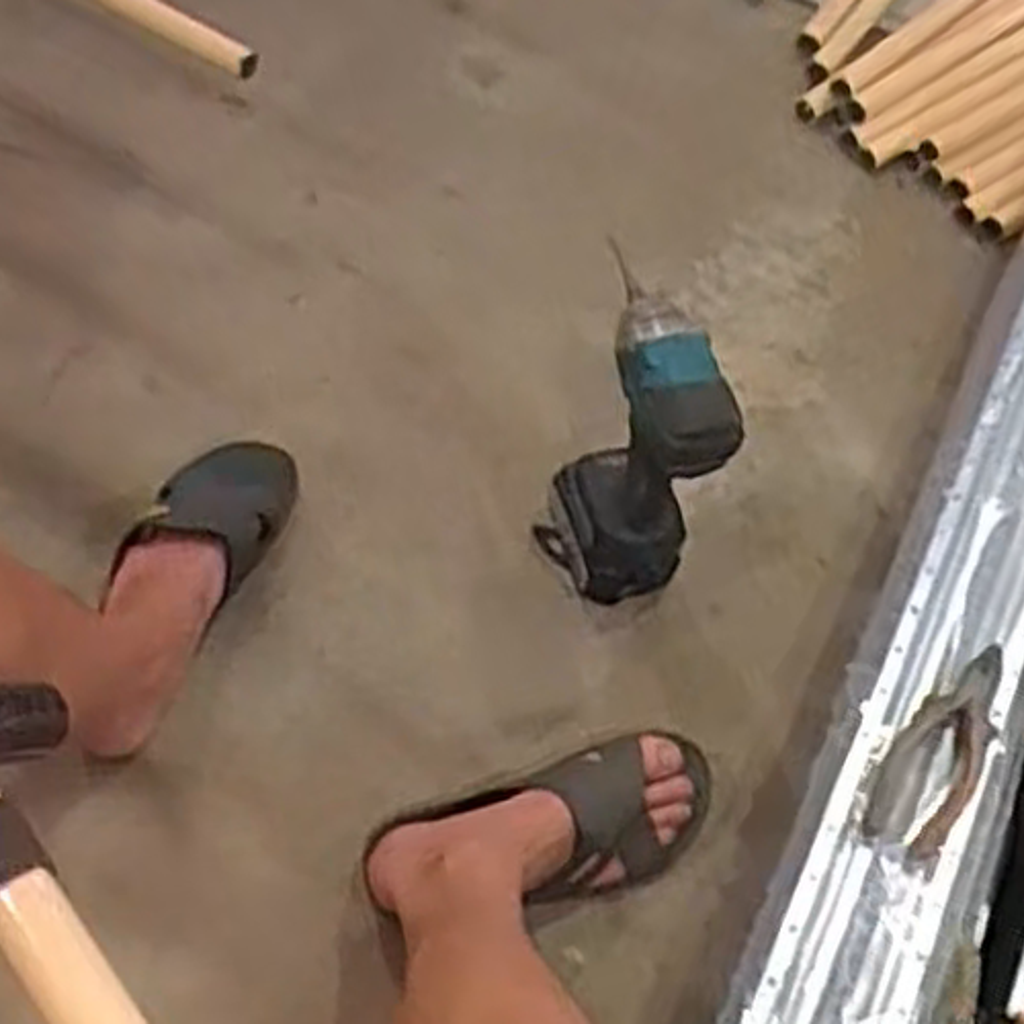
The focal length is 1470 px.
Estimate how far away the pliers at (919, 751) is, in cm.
93.5
